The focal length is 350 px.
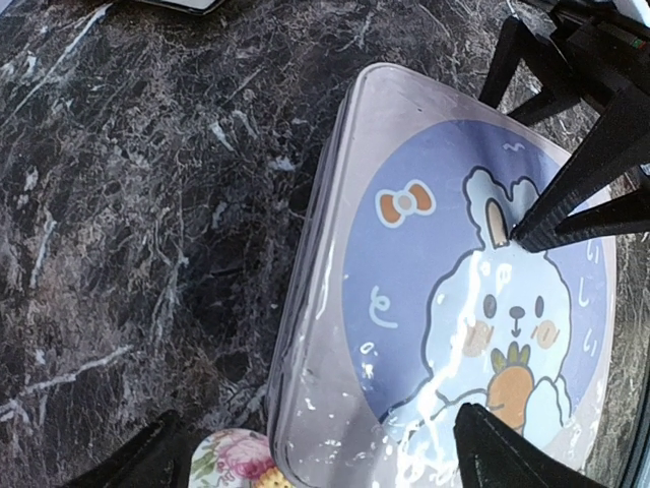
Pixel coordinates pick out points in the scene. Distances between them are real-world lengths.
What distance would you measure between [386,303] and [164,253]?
0.398 feet

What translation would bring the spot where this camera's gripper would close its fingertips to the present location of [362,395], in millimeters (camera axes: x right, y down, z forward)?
(13, -4, 16)

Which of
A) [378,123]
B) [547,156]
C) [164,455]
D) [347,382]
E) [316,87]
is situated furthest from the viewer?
[316,87]

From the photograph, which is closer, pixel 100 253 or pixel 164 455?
pixel 164 455

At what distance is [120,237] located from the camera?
6.74 inches

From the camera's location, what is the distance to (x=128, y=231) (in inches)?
6.80

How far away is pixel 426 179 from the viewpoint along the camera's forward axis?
0.130 metres

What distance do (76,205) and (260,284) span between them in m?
0.119

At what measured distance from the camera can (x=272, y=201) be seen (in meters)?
0.190

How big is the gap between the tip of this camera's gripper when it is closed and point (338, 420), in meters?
0.015

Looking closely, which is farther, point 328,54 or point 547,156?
point 328,54

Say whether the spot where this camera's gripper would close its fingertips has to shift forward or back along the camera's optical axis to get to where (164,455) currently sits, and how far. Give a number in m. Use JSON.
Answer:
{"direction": "back", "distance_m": 0.018}

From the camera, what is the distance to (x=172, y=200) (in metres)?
0.181

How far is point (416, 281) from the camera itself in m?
0.120

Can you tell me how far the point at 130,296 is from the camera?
6.55 inches

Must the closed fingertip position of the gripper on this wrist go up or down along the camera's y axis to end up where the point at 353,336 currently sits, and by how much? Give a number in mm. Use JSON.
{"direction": "up", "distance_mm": 24}

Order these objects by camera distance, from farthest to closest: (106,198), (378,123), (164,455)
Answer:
(106,198), (378,123), (164,455)

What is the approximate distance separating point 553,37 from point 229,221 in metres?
0.213

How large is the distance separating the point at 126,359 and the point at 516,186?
0.211 m

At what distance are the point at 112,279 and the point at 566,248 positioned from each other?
0.768 feet

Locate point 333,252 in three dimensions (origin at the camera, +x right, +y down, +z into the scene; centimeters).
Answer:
(0.6, 0.2, 11.7)

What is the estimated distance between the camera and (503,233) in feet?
0.432

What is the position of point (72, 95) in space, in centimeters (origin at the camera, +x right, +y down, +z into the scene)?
(-16.6, -10.2, 18.1)

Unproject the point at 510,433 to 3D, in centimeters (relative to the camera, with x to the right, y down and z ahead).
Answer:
(4.8, 4.6, 6.8)

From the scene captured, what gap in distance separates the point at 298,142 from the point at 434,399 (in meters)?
0.154

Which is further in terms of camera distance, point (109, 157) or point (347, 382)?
point (109, 157)

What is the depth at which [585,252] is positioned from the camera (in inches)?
5.66
